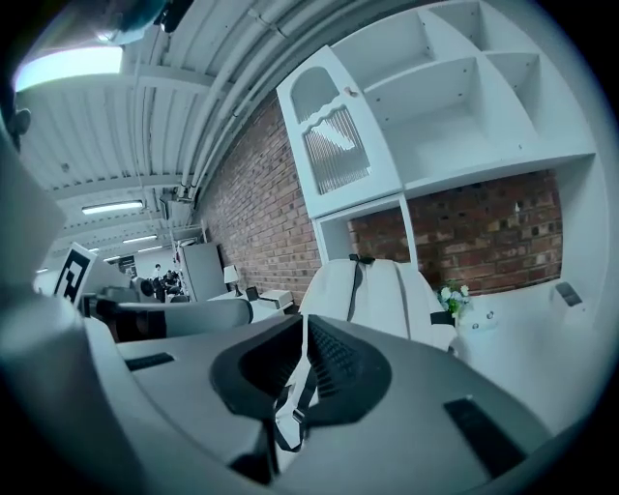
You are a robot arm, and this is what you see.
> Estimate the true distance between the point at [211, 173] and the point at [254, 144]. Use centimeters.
139.1 centimeters
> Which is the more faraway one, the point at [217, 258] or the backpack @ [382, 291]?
The point at [217, 258]
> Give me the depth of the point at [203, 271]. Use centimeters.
184.6 centimeters
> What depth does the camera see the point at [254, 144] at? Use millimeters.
1139 millimeters
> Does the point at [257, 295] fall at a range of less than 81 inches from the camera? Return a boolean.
True
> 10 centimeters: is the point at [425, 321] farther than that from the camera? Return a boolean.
True
